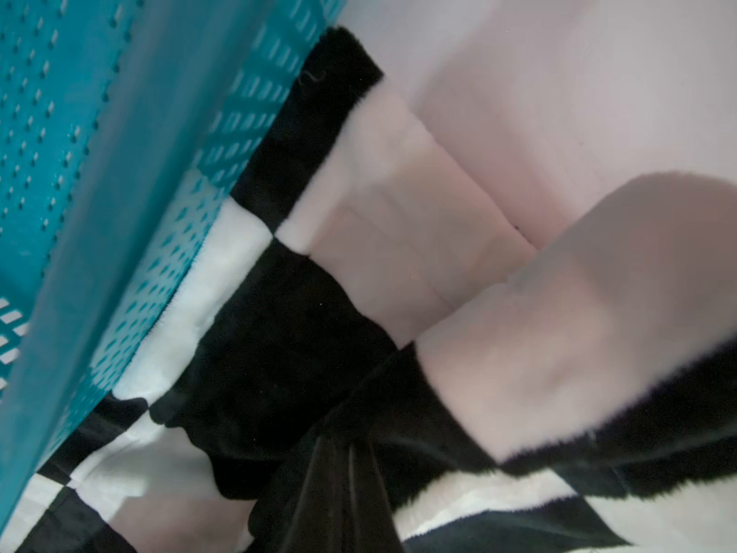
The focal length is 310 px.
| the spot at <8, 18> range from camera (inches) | 6.1 |
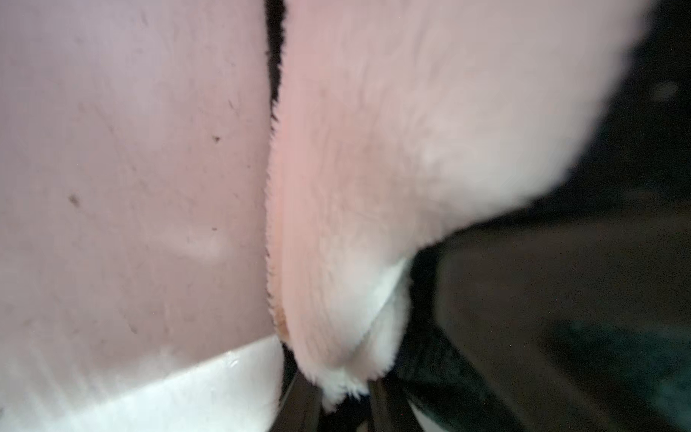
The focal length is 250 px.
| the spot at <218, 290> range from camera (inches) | 3.2 |
